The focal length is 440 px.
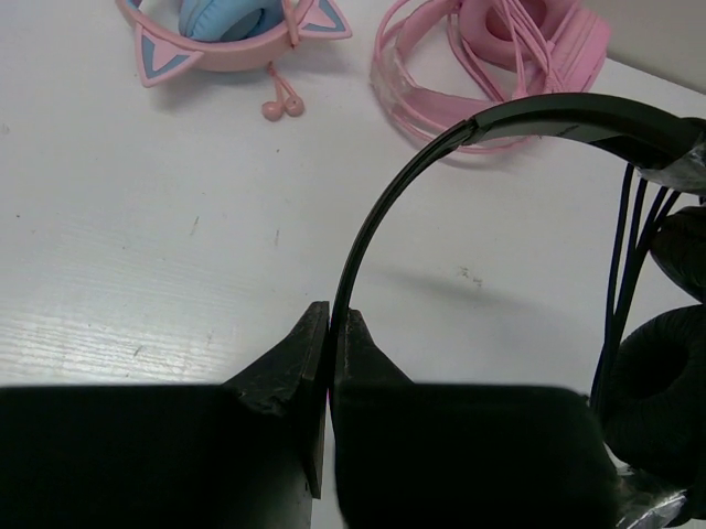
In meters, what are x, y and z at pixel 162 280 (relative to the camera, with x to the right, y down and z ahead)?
(-0.142, 0.009, 0.323)

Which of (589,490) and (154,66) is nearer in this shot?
(589,490)

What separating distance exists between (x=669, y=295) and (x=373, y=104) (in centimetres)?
36.0

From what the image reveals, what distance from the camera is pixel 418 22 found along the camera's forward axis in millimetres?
397

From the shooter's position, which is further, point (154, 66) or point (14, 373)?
point (154, 66)

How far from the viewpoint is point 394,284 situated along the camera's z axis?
1.212 feet

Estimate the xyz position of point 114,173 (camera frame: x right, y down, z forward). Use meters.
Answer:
(-0.185, -0.073, 0.333)

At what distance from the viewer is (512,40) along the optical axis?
0.405 meters

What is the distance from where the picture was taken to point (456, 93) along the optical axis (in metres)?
0.438

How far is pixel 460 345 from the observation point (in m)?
0.371

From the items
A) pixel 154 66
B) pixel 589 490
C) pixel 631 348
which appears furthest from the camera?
pixel 154 66

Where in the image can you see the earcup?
(662, 387)

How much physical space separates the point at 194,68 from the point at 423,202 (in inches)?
9.11

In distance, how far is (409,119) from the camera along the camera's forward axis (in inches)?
14.89

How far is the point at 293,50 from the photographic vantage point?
1.320 ft

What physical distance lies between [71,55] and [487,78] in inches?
14.89

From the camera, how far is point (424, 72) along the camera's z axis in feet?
1.426

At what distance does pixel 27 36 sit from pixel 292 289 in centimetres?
29.1
